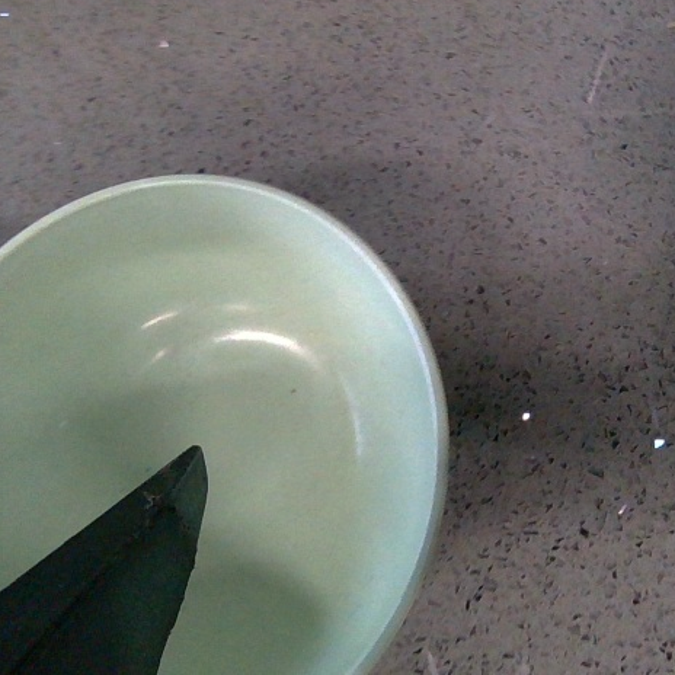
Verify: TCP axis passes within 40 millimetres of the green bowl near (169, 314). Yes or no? No.
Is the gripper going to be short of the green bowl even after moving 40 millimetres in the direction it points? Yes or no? Yes.
